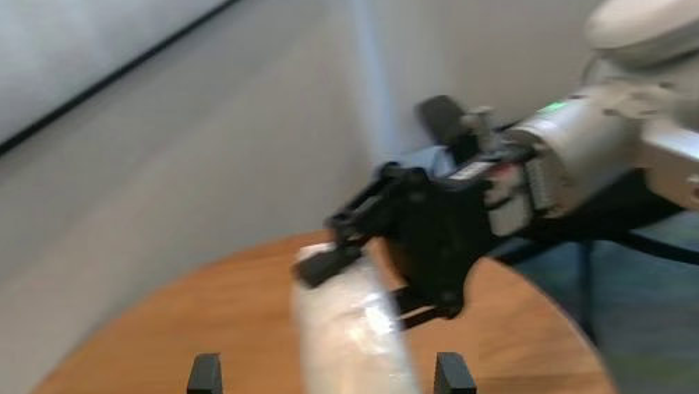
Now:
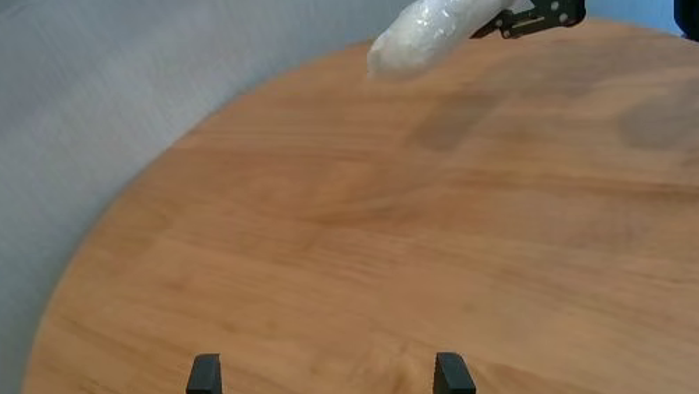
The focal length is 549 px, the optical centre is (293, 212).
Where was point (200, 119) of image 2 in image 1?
[57, 361]
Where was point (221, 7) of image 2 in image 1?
[70, 251]
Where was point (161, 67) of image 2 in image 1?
[12, 320]
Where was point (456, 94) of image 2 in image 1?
hidden
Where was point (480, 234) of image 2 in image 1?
out of view
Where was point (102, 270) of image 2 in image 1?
out of view
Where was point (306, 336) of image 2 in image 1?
out of view
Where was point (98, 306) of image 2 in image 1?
out of view
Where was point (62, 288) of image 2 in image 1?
out of view
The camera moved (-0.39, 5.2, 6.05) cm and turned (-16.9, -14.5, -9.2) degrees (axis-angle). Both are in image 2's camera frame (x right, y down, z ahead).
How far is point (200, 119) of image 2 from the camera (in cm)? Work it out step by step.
Same point in image 1: (57, 361)
Lens distortion: small
Without the rotation = (57, 361) rotated by (16.9, 14.5, 9.2) degrees = (206, 166)
Parallax in y = 166 - 119 = 47 px
Pixels from centre = 166 - 212 = -46 px
Depth = (focal length * move down - pixels from centre * move ahead) / parallax = (549 * 5.2 - (-46) * 6.05) / 47 = (2854.8 - (-278.3)) / 47 = 3133.1 / 47 = 66.7 cm
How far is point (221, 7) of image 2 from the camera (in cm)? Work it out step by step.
Same point in image 1: (70, 251)
Lens distortion: small
Without the rotation = (70, 251) rotated by (16.9, 14.5, 9.2) degrees = (225, 65)
Parallax in y = 65 - 7 = 58 px
Pixels from centre = 65 - 212 = -147 px
Depth = (focal length * move down - pixels from centre * move ahead) / parallax = (549 * 5.2 - (-147) * 6.05) / 58 = (2854.8 - (-889.35)) / 58 = 3744.15 / 58 = 64.6 cm
